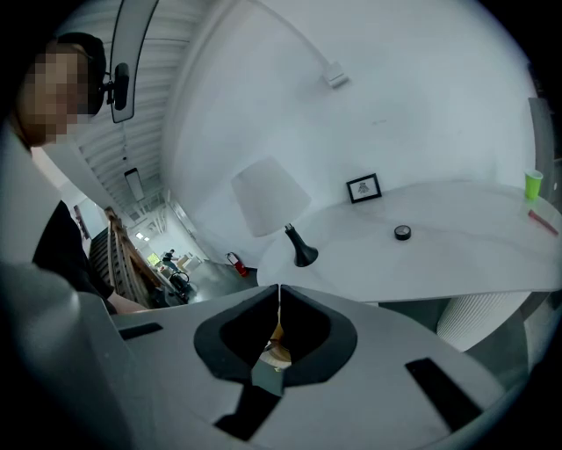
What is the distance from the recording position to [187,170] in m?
1.47

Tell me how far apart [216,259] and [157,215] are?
273.0 centimetres

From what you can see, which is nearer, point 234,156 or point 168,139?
point 234,156

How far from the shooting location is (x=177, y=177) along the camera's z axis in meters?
1.77

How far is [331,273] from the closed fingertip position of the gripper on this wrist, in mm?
315

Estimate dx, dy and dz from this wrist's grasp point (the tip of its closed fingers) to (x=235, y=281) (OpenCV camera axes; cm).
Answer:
(-73.2, 96.7, 195.6)

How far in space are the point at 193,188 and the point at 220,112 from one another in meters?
1.20

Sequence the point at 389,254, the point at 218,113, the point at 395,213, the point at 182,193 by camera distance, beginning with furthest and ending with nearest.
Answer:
the point at 182,193
the point at 218,113
the point at 395,213
the point at 389,254

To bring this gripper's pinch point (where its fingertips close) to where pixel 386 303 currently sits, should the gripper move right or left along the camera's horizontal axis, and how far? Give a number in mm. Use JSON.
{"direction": "right", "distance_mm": 237}

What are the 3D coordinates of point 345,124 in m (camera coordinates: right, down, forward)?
(0.300, -0.441, 0.483)

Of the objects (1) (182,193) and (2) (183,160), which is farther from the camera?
(1) (182,193)

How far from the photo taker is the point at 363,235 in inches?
16.26

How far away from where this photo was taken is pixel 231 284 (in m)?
2.06

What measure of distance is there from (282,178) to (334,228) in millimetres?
347

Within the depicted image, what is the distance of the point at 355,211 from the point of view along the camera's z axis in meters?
0.56

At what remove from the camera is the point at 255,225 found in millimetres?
351

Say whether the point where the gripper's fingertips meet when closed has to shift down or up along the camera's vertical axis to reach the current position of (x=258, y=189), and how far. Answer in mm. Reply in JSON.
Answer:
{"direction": "up", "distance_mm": 132}

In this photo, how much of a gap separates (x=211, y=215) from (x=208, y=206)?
0.561ft

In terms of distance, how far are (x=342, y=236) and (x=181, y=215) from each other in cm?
356.9

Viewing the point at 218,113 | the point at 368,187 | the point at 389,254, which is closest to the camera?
the point at 389,254

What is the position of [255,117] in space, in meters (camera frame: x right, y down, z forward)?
(-0.148, -0.633, 0.674)

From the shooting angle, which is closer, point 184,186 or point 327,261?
point 327,261

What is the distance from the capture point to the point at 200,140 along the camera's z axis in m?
1.03

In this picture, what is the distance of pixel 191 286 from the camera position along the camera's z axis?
2721mm

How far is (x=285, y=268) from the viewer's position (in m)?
0.50

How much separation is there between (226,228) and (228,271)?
49.95 inches

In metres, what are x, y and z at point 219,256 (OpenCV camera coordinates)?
(-1.339, 0.771, 2.730)
